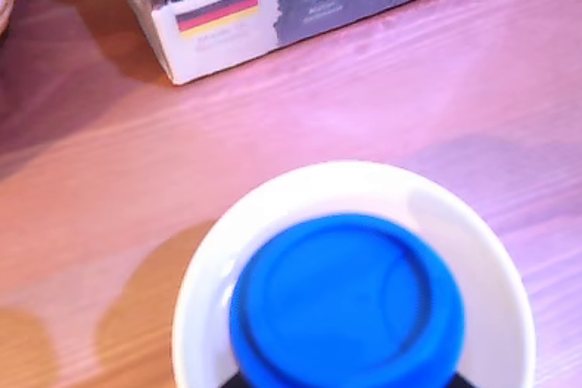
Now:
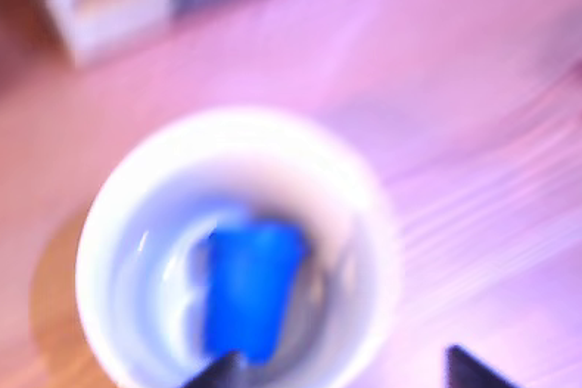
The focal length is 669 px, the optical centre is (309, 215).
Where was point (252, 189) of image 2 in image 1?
hidden
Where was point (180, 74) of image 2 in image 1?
[280, 108]
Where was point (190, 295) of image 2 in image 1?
hidden
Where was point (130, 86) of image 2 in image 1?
[227, 119]
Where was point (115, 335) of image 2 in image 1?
out of view
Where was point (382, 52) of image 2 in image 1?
[498, 90]
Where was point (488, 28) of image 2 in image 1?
out of view
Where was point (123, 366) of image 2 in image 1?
out of view
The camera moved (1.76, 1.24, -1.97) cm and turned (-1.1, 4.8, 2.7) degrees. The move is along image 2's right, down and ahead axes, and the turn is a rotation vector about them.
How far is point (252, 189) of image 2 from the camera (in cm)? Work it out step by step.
In image 1: hidden, so can't triangulate
Depth ≈ 21.2 cm
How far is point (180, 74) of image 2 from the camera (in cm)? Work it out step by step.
In image 1: (280, 108)
Lens distortion: small
Without the rotation = (280, 108) rotated by (1.1, -4.8, -2.7) degrees = (218, 97)
Disparity in x = 218 - 180 = 38 px
Pixels from centre = 218 - 309 = -91 px
Depth = (focal length · move right - pixels from centre · move ahead) / disparity = (669 · 1.76 - (-91) · (-1.97)) / 38 = (1177.44 - 179.27) / 38 = 998.17 / 38 = 26.3 cm
